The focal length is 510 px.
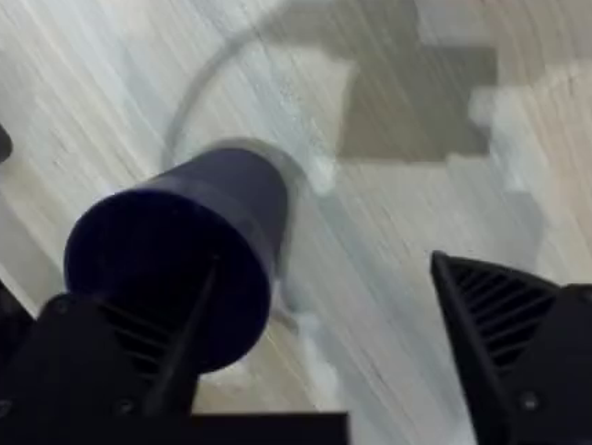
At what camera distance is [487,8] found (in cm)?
22.6

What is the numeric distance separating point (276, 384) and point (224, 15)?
219mm

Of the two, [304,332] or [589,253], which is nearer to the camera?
[589,253]

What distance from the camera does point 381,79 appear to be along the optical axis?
0.245 m

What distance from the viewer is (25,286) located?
32.2cm

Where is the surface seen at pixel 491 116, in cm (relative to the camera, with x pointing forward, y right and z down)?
(24.3, 9.6, -5.2)

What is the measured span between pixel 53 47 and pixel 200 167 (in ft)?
0.387

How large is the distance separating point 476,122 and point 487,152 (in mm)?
17

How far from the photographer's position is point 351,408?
321 mm

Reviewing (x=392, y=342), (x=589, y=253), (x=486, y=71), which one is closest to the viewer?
(x=486, y=71)

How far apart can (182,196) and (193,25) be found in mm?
120

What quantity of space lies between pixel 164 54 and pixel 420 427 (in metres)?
0.267

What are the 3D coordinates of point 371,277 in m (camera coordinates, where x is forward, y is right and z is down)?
(0.285, 0.043, 0.031)

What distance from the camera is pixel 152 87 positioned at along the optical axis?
263 millimetres

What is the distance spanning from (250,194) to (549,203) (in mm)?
157

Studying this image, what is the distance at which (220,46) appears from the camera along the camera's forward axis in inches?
9.85

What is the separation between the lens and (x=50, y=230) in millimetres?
304

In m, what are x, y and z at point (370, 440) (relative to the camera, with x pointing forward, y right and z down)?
(0.329, 0.049, 0.143)

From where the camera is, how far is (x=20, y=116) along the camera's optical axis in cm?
28.0

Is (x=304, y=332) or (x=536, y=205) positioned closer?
(x=536, y=205)

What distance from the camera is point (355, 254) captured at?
281mm

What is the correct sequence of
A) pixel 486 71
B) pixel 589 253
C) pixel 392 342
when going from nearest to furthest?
pixel 486 71, pixel 589 253, pixel 392 342

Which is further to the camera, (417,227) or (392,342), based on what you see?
(392,342)
